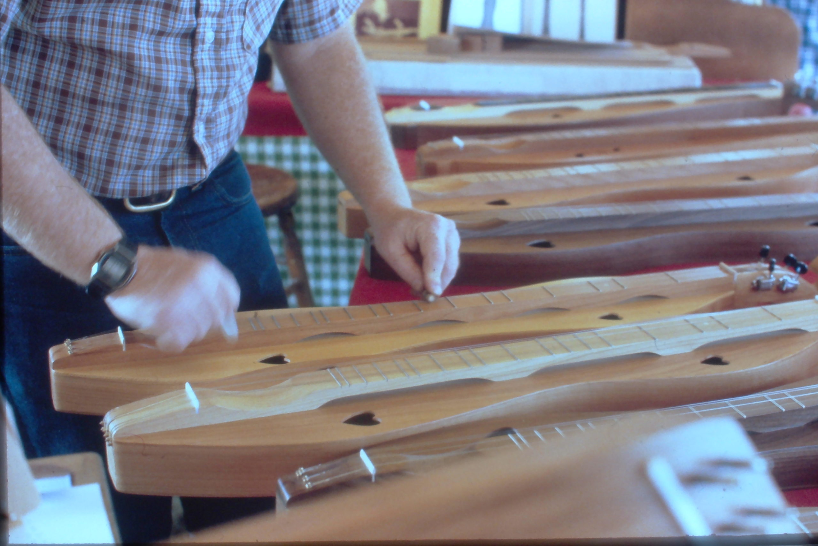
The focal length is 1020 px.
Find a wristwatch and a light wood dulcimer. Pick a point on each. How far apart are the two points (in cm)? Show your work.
Wristwatch: pixel (113, 269), depth ~ 90.2 cm
Light wood dulcimer: pixel (582, 111), depth ~ 168.3 cm
Offset in the image plane ~ 60.6 cm
Depth offset = 168.3 - 90.2 = 78.1 cm
Straight-line distance = sqrt(offset in the image plane**2 + depth offset**2) = sqrt(60.6**2 + 78.1**2) = 98.9 cm
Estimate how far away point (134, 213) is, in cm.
109.4
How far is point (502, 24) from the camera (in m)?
2.051
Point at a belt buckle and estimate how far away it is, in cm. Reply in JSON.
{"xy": [149, 206], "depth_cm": 109.9}
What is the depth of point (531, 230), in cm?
122.5
